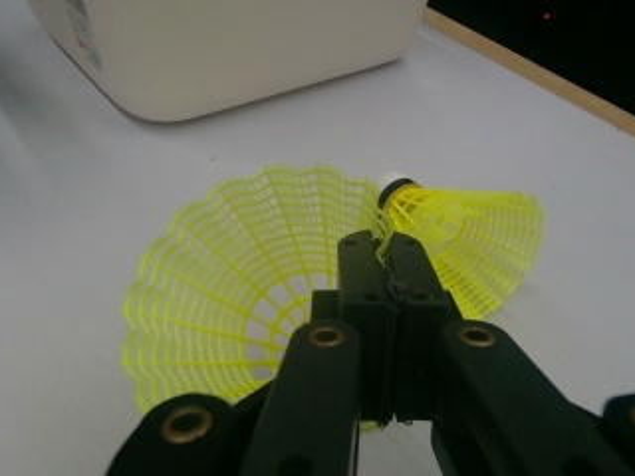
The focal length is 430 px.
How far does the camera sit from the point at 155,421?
2.31 inches

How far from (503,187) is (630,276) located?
3.31 inches

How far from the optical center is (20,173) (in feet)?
0.693

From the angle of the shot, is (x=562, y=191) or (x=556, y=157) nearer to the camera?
(x=562, y=191)

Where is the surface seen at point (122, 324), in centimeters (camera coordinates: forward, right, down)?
(16.6, -7.3, 3.2)

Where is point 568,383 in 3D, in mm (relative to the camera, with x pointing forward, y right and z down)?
(174, 105, 61)

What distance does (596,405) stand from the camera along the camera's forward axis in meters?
0.169

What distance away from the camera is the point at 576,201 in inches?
10.30

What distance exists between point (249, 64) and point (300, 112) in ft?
0.157

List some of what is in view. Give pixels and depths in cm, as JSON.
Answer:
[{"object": "yellow shuttlecock", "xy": [249, 276], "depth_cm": 17.6}]

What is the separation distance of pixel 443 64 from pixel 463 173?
0.152 metres

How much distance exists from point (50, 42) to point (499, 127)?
31.4 centimetres

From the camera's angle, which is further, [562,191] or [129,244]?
[562,191]

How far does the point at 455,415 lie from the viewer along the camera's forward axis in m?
0.070

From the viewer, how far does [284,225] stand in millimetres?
176

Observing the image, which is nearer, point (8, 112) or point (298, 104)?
point (8, 112)

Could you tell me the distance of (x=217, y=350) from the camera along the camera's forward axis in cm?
16.0

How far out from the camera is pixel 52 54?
0.284 meters
